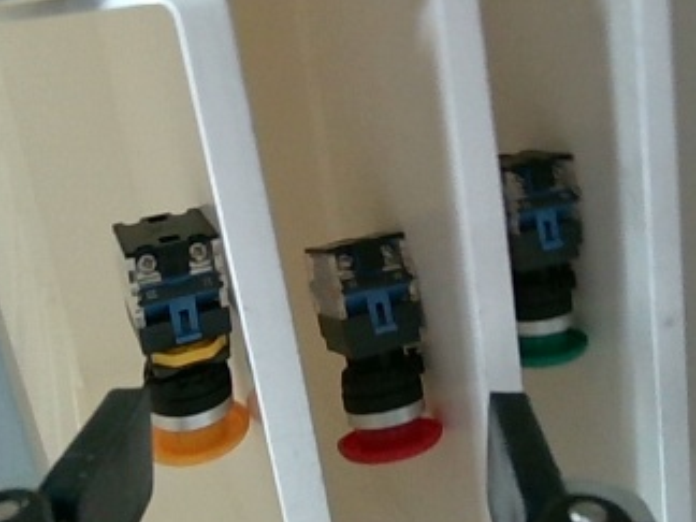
Along the camera's left-right direction, which way would the red-capped button @ [374, 346] have to move to get closer to the green-capped button @ [542, 273]: left or right?
Answer: right
Which side of the green-capped button @ [542, 273] do I nudge, right or left, so it ends up closer to the middle of the image?
Answer: right
